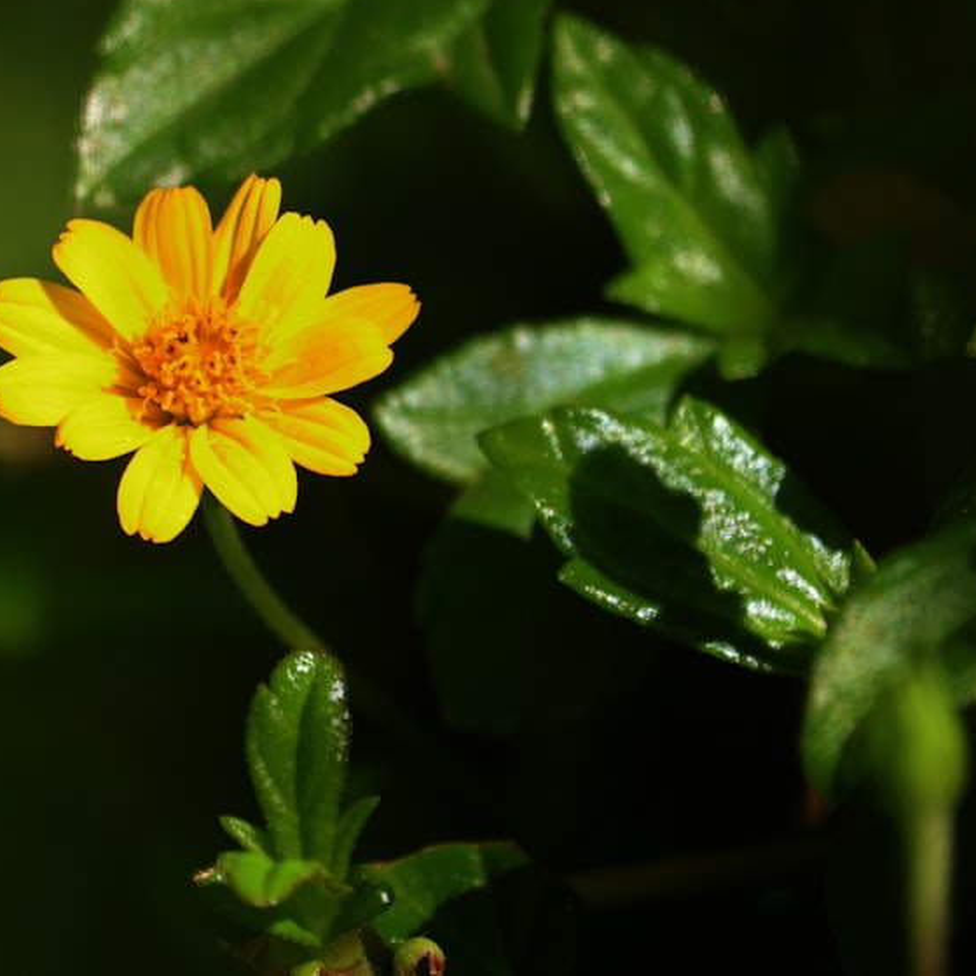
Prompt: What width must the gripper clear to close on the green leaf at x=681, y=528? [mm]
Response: 12 millimeters

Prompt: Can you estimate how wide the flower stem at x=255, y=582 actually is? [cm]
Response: 0.2 centimeters

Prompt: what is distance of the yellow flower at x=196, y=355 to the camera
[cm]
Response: 14.4 centimeters

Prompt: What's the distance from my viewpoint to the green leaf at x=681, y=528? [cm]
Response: 13.3 centimeters

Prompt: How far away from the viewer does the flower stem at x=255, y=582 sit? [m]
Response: 0.142 meters

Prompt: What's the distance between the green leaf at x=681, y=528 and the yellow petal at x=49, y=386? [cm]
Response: 3.9 centimeters

